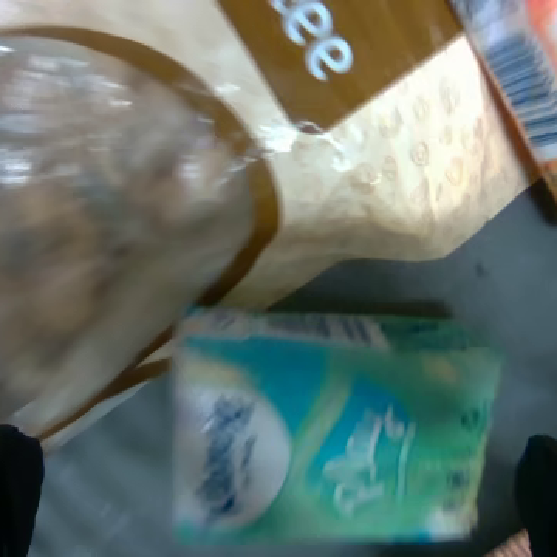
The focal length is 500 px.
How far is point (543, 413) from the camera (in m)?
0.142
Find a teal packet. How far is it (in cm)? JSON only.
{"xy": [334, 403], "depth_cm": 10.9}
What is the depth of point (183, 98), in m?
0.093
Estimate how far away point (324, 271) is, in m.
0.129
